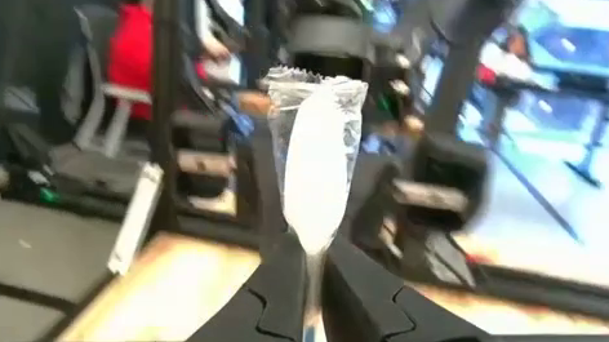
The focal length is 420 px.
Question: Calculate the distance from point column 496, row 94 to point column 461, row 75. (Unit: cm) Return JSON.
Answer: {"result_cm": 381.6}

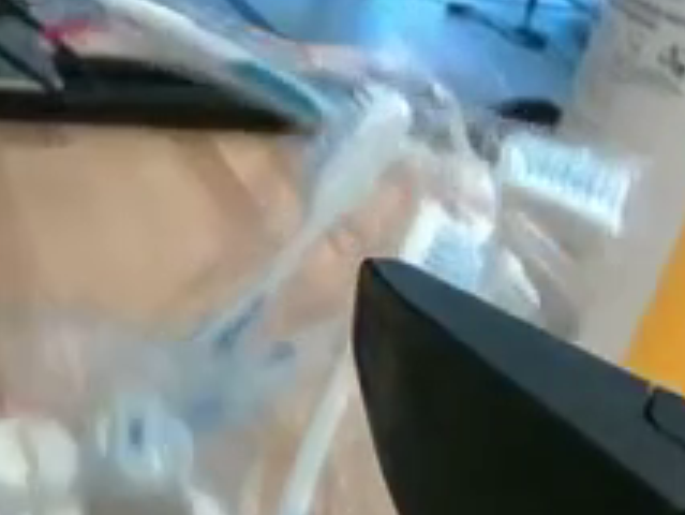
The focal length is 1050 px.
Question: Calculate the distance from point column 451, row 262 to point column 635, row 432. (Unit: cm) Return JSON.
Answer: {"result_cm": 13.1}

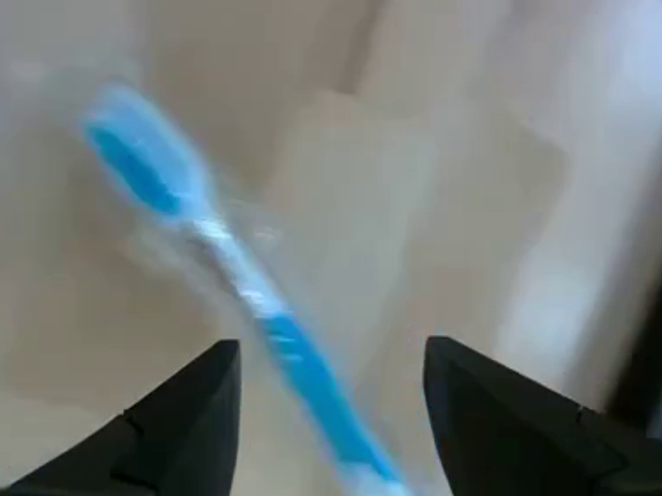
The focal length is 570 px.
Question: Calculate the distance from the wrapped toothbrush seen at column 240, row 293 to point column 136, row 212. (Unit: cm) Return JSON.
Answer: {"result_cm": 3.3}

